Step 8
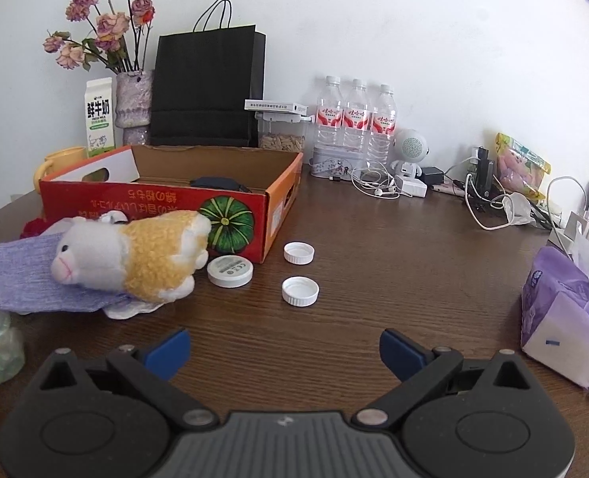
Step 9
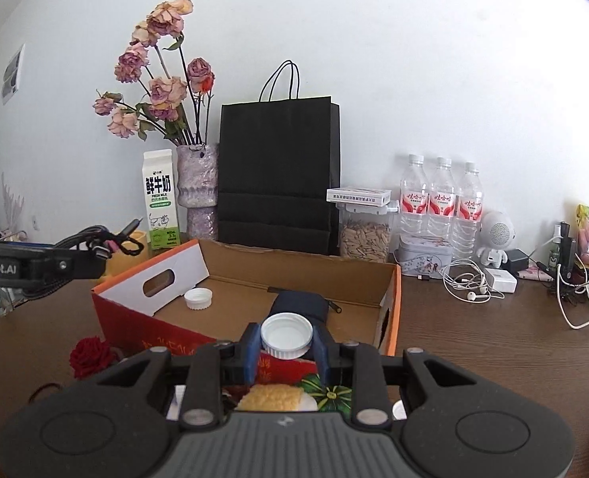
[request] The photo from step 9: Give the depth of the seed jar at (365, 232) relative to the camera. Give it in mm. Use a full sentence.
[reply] The distance from the camera to the seed jar at (365, 232) is 552 millimetres.
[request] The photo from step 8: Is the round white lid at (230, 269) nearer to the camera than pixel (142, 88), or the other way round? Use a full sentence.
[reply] Of pixel (142, 88) and the round white lid at (230, 269), the one in front from the camera's view is the round white lid at (230, 269).
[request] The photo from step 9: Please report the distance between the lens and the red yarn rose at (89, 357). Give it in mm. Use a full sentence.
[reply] Measured from the camera, the red yarn rose at (89, 357) is 230 millimetres away.
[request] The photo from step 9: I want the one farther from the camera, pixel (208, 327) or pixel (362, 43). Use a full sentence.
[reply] Of pixel (208, 327) and pixel (362, 43), the more remote from the camera is pixel (362, 43).
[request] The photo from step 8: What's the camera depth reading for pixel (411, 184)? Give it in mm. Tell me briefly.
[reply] The camera sees pixel (411, 184) at a depth of 563 millimetres.
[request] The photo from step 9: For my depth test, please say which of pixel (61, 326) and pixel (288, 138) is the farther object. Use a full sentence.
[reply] When pixel (61, 326) and pixel (288, 138) are compared by camera distance, the farther is pixel (288, 138).
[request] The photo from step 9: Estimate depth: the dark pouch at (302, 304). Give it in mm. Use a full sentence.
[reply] The picture puts the dark pouch at (302, 304) at a depth of 361 millimetres.
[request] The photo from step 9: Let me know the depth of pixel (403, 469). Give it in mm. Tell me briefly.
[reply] The distance from the camera to pixel (403, 469) is 37 millimetres.
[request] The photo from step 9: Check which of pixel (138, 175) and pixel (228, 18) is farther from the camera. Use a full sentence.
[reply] Of pixel (138, 175) and pixel (228, 18), the more remote from the camera is pixel (138, 175).
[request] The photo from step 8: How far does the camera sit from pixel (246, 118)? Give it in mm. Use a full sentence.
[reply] The estimated depth of pixel (246, 118) from the camera is 592 millimetres.
